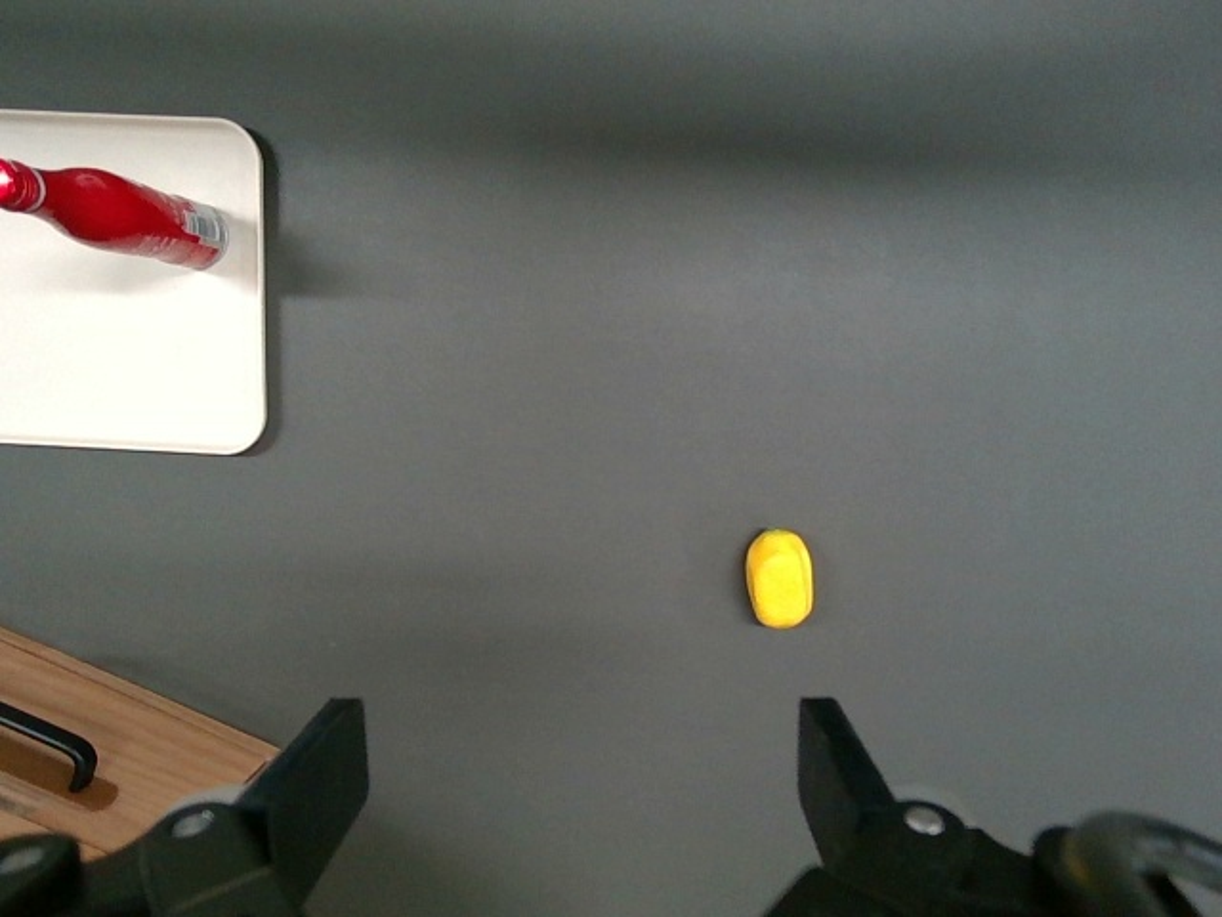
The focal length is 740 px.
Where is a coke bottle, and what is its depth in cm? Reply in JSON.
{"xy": [107, 211], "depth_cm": 46.4}
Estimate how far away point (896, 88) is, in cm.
56.0
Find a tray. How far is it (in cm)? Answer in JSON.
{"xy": [128, 352], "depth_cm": 59.9}
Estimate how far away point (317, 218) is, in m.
0.583
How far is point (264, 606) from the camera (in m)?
0.624
